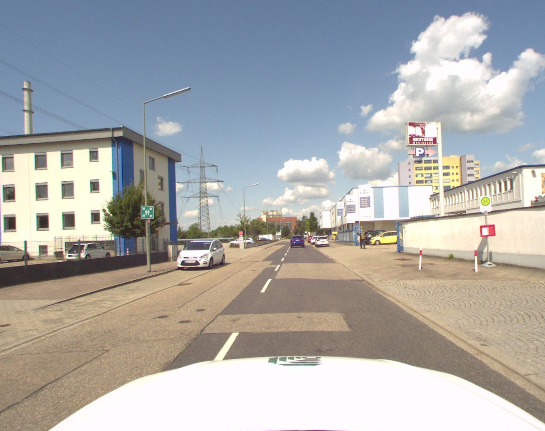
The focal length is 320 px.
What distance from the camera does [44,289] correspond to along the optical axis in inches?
446

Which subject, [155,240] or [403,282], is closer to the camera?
[403,282]

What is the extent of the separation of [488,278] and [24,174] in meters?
40.4

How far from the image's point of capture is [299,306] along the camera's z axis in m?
7.19

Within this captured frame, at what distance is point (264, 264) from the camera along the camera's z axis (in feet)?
65.4

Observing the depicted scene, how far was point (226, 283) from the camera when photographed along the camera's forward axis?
1181cm

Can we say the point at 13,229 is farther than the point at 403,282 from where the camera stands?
Yes

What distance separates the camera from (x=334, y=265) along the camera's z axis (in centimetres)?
1764

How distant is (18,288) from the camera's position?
37.8 feet

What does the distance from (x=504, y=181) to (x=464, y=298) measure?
126 ft

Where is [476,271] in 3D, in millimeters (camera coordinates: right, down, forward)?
(6953, 1873, 10490)

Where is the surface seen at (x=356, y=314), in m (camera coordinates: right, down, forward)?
(1.77, 2.04, 6.52)

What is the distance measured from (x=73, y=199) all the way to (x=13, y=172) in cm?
713

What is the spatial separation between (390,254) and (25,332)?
1844 cm

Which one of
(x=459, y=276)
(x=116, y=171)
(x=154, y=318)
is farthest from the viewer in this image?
(x=116, y=171)

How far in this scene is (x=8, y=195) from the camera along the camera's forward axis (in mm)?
36921

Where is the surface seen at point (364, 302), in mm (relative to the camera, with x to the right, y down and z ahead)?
(2182, 2031, 7383)

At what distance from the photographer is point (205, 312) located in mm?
7052

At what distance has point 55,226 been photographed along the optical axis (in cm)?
3332

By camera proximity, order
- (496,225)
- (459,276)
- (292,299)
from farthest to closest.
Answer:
(496,225)
(459,276)
(292,299)

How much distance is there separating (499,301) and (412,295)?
198 cm

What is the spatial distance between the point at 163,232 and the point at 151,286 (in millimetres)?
28312
